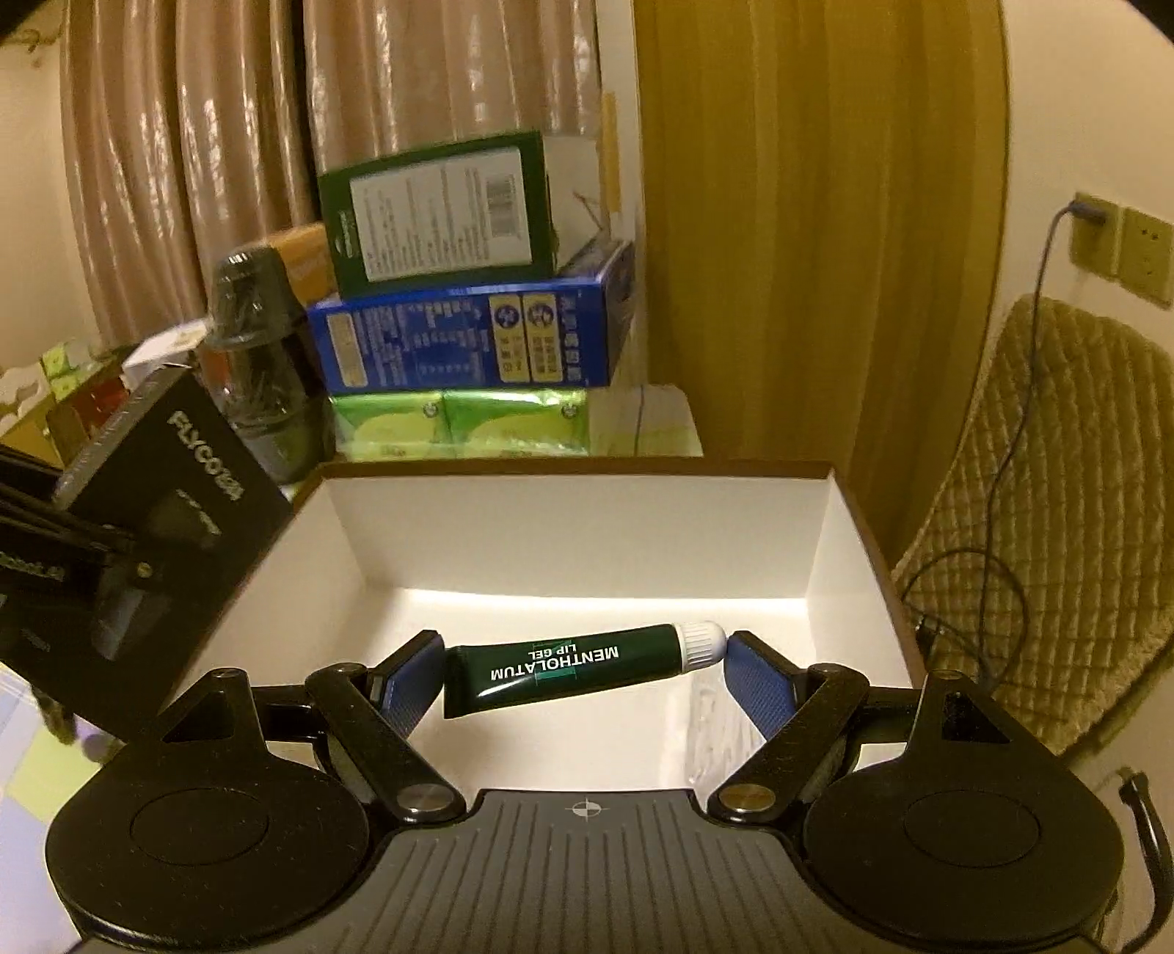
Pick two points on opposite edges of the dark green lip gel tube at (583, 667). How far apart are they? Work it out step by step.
Physical size ≈ 1.4 cm
Opposite edges: (579, 636), (588, 694)
Size in the image = √((588 - 579)² + (694 - 636)²) = 59 px
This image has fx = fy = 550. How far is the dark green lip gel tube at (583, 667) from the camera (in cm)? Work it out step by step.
Depth = focal length × physical size / size in the image = 550 × 1.4 / 59 = 13.1 cm
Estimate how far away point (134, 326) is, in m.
1.348
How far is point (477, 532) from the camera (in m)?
0.357
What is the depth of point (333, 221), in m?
0.385
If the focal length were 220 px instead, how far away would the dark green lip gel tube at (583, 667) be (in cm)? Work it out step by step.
Depth = focal length × physical size / size in the image = 220 × 1.4 / 59 = 5.2 cm
